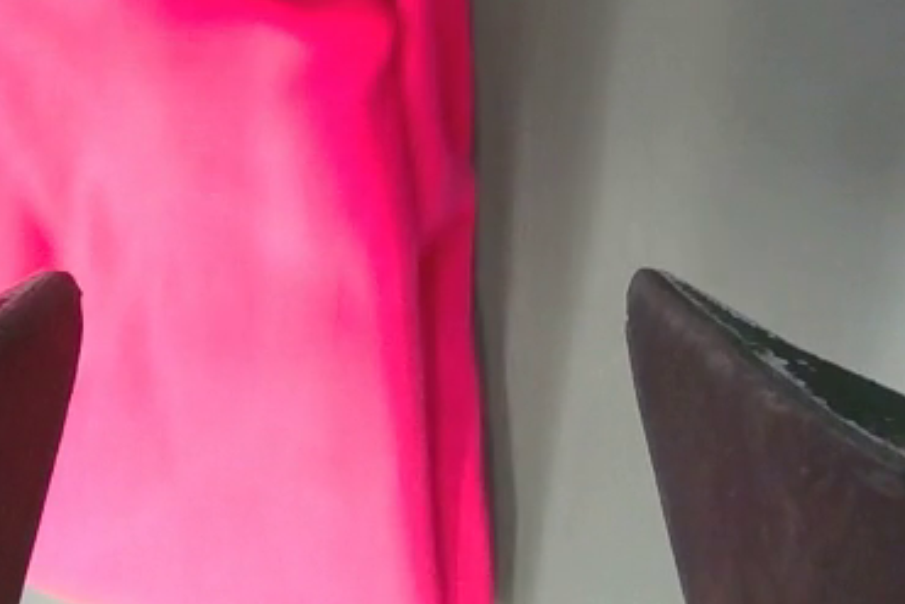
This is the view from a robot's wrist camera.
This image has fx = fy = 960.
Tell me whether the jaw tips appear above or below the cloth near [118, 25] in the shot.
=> below
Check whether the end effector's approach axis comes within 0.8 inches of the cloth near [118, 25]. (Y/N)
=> N
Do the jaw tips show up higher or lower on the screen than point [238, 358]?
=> higher
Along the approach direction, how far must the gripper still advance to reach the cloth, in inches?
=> 2.6 inches
